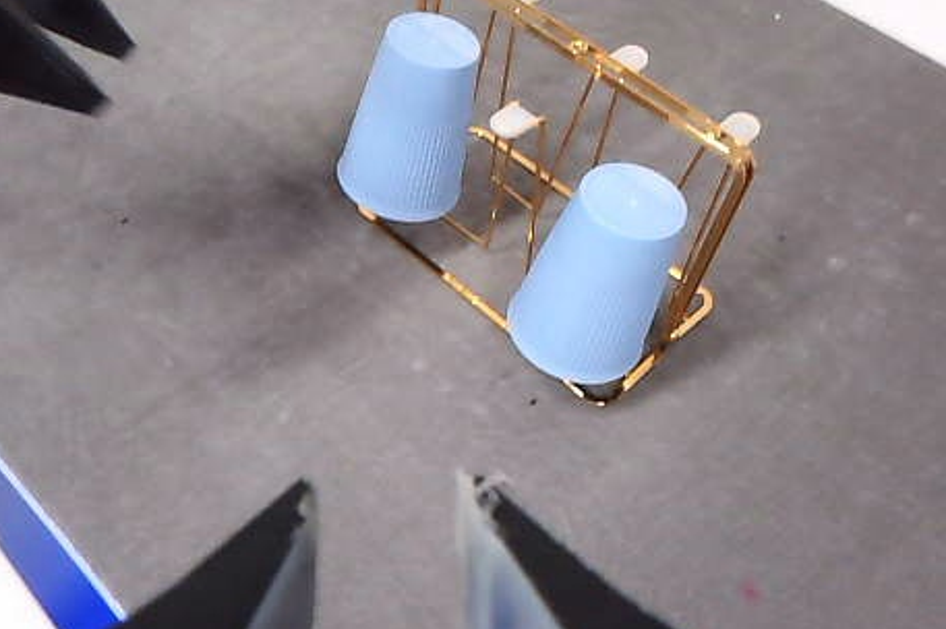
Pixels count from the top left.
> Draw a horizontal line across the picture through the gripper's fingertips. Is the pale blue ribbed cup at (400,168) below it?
No.
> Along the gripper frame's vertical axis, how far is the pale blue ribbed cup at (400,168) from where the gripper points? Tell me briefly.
Go 4.2cm down.
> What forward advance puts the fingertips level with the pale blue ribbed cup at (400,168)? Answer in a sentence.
Moving straight along its axis, the tool tip reaches the level of the pale blue ribbed cup at (400,168) after 43.9cm.
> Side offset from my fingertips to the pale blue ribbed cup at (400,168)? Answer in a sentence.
Laterally, the pale blue ribbed cup at (400,168) lies away from the gripper tips by 0.3cm to the left.
